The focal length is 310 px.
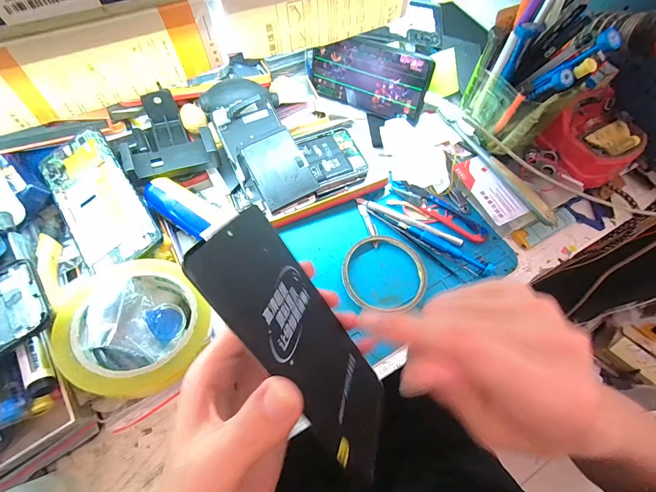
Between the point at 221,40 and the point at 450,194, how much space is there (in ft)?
0.914

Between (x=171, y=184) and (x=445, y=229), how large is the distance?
0.967 ft

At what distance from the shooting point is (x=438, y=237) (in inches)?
13.13

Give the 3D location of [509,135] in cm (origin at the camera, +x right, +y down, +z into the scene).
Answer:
(19.7, -12.0, 33.4)

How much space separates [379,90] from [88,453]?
1.507 ft

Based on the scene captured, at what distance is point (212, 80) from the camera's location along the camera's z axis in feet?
1.205

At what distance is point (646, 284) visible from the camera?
25.63 inches

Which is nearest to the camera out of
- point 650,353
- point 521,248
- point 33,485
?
point 33,485

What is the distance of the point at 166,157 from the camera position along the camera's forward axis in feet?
1.024

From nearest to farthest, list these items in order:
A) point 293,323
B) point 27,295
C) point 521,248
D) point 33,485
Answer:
point 293,323
point 33,485
point 27,295
point 521,248

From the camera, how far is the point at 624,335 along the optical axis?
3.438 feet

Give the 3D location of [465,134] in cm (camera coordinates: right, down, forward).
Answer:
(16.2, -13.1, 36.2)

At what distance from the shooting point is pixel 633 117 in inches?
14.29

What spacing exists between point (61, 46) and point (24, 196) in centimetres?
16.9

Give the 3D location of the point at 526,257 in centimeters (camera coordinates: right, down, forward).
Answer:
(21.8, 1.2, 33.8)

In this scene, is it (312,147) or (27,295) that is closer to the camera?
(27,295)

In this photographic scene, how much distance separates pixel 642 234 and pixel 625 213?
15.2 cm

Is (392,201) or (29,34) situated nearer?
(29,34)

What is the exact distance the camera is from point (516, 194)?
0.333 meters

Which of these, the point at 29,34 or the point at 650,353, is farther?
the point at 650,353

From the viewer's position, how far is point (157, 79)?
21.4cm

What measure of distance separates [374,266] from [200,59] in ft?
0.771

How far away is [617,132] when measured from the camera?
1.158 ft
